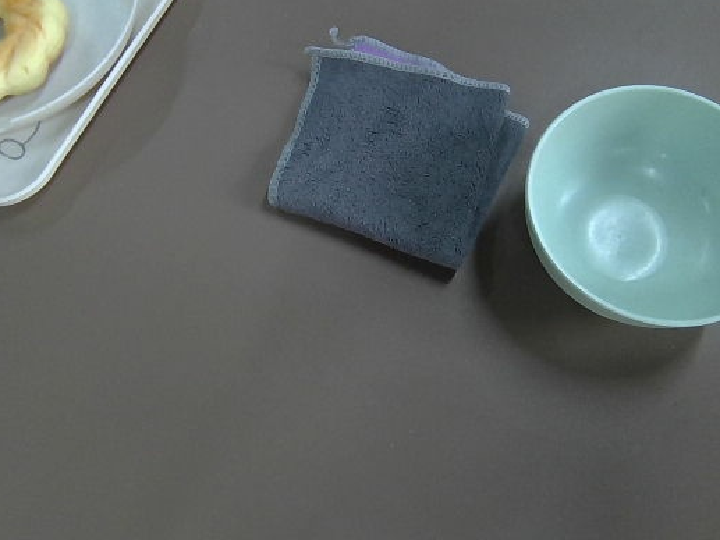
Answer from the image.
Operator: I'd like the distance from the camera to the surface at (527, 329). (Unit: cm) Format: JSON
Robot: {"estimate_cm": 36.2}
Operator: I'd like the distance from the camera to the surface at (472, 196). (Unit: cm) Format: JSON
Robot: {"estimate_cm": 37.6}
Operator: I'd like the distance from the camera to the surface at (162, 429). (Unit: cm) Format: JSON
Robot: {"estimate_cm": 34.9}
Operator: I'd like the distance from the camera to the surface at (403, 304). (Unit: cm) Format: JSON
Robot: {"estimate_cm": 36.9}
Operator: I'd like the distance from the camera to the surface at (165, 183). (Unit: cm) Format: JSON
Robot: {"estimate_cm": 39.6}
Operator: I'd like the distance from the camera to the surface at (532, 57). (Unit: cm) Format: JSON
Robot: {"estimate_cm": 42.0}
